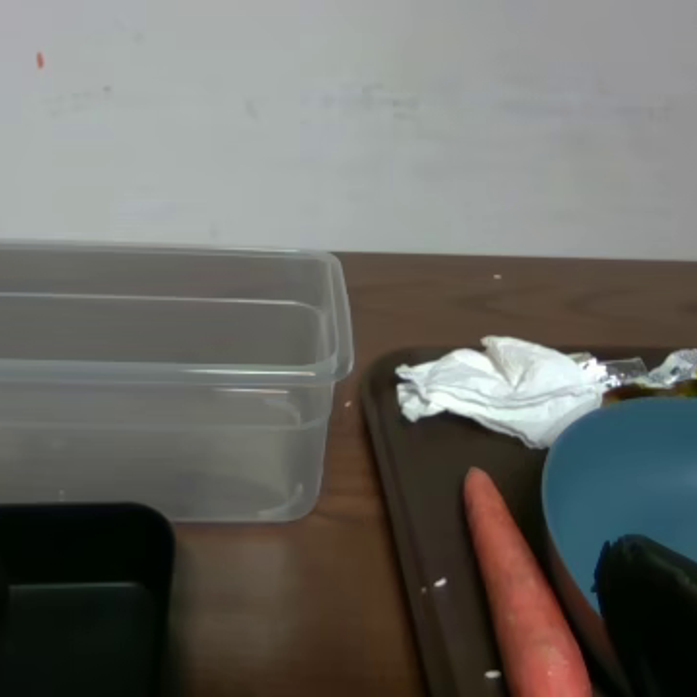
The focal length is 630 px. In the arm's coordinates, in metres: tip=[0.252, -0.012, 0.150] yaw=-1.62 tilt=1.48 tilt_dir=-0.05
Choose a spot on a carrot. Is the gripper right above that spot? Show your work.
Carrot: pixel (539, 649)
Spot straight below the gripper: below the image
Gap right in the image ≈ 0.095 m
Gap up in the image ≈ 0.077 m
Image right, in the arm's axes = (cos(yaw), sin(yaw)) = (cos(-1.62), sin(-1.62)) = (-0.049, -0.999)
Image up, in the arm's axes = (-sin(yaw), cos(yaw)) = (0.999, -0.049)
Move = gap right × image right + gap up × image up = 0.095 × (-0.049, -0.999) + 0.077 × (0.999, -0.049) = (0.072, -0.099) m
New position = tip + move = (0.252, -0.012) + (0.072, -0.099) = (0.324, -0.111) m
Distance to move = √(0.072² + (-0.099)²) = 0.122 m
Lined up (within 0.02 m)? 0.122 ≥ 0.02, so no
